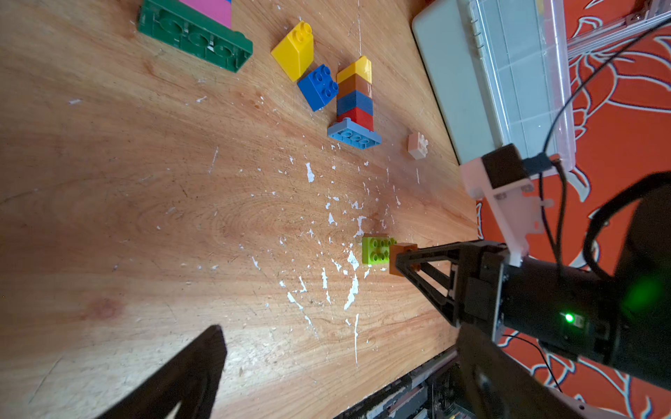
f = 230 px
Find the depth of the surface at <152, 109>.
15.4 centimeters
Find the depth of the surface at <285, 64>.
22.8 centimeters
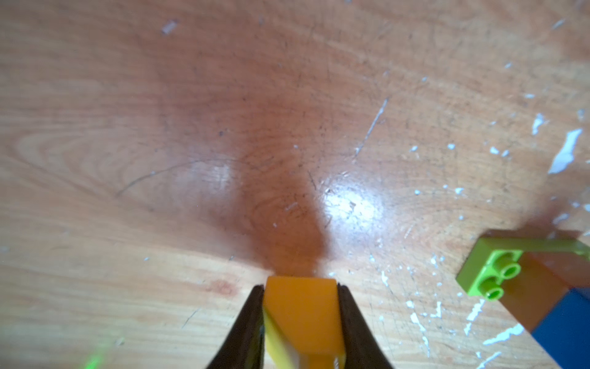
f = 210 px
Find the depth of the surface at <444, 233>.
10.7 centimeters
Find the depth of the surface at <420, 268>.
11.7 centimeters
